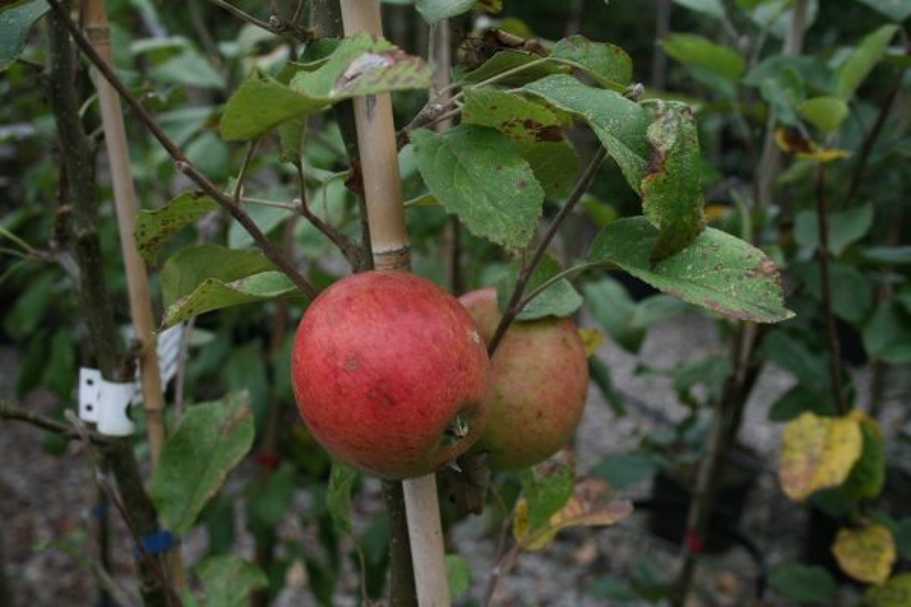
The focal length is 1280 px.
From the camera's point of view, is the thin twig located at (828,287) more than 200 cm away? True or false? false
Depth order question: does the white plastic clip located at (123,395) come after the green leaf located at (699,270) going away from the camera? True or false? true
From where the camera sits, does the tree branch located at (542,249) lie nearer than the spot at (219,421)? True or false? true
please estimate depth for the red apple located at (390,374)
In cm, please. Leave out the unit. 44.4
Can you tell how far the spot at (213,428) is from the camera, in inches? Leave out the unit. 24.6
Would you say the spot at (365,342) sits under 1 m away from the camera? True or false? true
